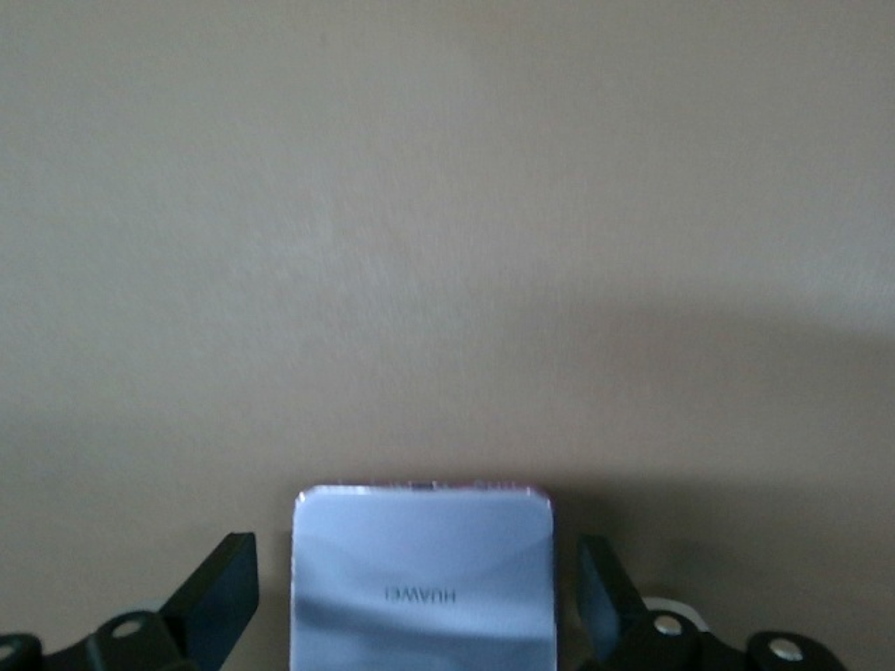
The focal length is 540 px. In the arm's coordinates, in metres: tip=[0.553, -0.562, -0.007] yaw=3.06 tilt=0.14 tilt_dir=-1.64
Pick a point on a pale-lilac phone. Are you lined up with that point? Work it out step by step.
Pale-lilac phone: pixel (420, 586)
Where the gripper would land: (417, 546)
Gap right in the image ≈ 0.001 m
Gap up in the image ≈ -0.006 m
Image right, in the arm's axes = (cos(yaw), sin(yaw)) = (cos(3.06), sin(3.06)) = (-0.997, 0.082)
Image up, in the arm's axes = (-sin(yaw), cos(yaw)) = (-0.082, -0.997)
Move = gap right × image right + gap up × image up = 0.001 × (-0.997, 0.082) + (-0.006) × (-0.082, -0.997) = (-0.001, 0.006) m
Goal = tip + move = (0.553, -0.562) + (-0.001, 0.006) = (0.552, -0.556) m
Distance to move = √((-0.001)² + 0.006²) = 0.006 m
Lined up (within 0.02 m)? 0.006 < 0.02, so yes
